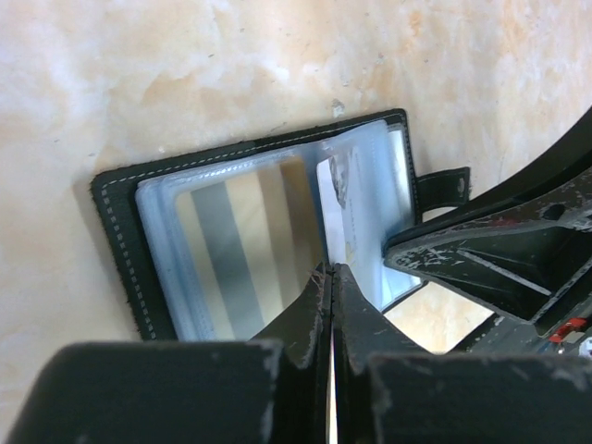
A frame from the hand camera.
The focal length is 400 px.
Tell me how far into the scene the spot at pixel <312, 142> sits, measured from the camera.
About 17.4cm

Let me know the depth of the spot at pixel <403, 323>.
About 22.8cm

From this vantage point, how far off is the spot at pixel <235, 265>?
About 15.4cm

